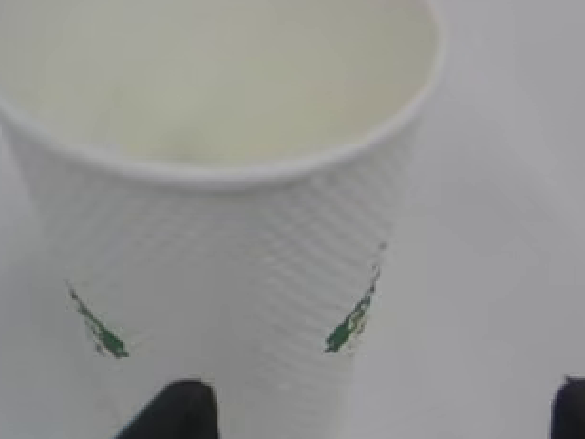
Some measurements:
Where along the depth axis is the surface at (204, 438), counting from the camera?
4.3 inches
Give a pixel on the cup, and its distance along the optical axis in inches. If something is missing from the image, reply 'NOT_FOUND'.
(206, 179), 5.4 inches
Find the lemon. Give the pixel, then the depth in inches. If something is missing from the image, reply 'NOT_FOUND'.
NOT_FOUND
